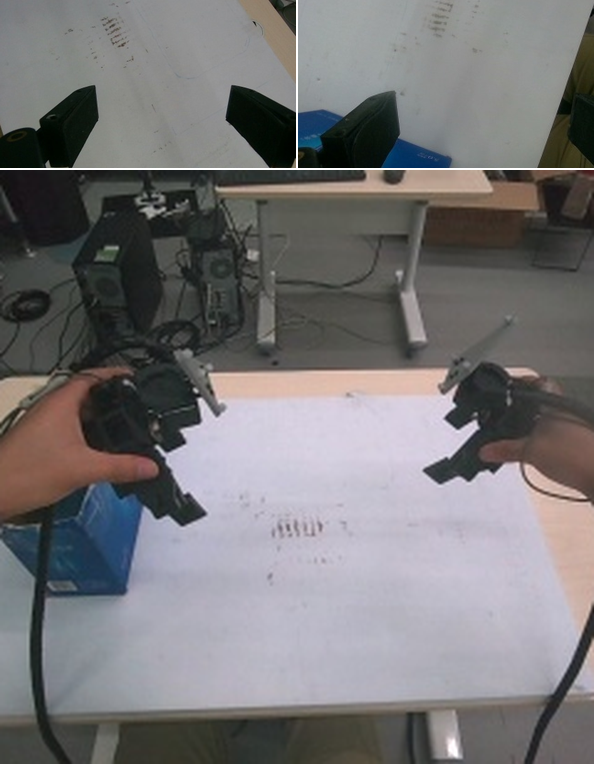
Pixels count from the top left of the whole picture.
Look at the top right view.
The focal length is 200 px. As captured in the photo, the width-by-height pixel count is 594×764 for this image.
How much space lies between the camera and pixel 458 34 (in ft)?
1.11

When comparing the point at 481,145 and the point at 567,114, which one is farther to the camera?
the point at 567,114

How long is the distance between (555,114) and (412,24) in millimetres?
285

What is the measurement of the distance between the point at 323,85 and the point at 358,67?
7.4 cm

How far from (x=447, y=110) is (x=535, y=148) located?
0.523ft

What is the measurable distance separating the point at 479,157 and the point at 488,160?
0.058 feet

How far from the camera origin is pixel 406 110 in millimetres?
350

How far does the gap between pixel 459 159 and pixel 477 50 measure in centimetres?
18.8

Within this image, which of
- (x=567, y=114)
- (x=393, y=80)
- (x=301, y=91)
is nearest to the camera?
(x=393, y=80)

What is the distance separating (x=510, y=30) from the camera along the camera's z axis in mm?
328

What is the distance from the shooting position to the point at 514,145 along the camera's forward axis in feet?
1.06

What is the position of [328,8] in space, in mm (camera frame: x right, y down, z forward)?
(-207, -134, 372)

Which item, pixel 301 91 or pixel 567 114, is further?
pixel 567 114

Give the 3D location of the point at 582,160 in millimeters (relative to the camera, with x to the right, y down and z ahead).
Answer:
(294, 164, 400)

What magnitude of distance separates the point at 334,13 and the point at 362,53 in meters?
0.09

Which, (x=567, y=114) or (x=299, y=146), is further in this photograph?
(x=567, y=114)

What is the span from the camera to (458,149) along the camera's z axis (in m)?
0.34

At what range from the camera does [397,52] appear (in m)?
0.35

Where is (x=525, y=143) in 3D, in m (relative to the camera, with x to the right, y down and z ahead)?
(0.134, 0.100, 0.321)

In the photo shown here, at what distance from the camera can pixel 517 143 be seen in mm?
323

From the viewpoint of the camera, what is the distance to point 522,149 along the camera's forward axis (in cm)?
32.2

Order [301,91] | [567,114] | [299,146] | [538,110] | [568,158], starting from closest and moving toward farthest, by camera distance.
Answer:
1. [299,146]
2. [538,110]
3. [301,91]
4. [568,158]
5. [567,114]

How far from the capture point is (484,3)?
1.096ft
